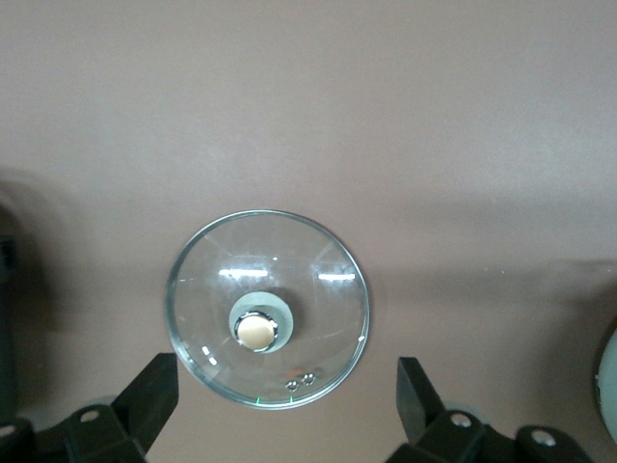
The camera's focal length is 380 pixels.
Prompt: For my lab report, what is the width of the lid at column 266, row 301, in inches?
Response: approximately 9.4 inches

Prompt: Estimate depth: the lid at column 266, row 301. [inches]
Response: approximately 15.7 inches

